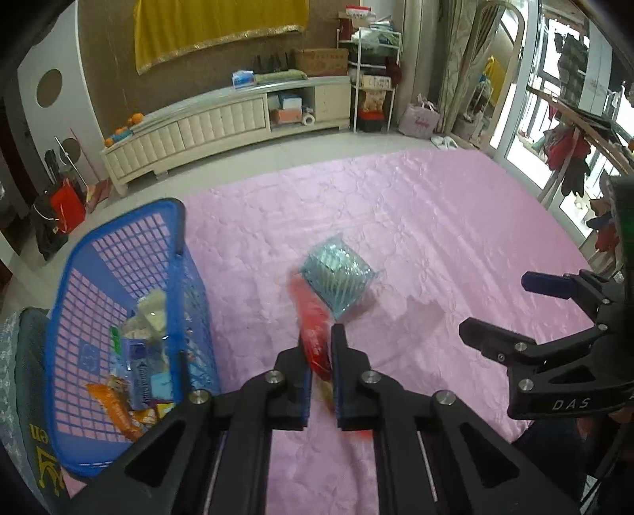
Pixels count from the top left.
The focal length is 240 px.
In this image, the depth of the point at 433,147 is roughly 148.1 cm.
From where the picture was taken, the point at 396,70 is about 119.2 cm away.
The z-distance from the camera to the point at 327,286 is 27.2 cm.
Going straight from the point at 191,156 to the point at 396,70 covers 147.4 cm.
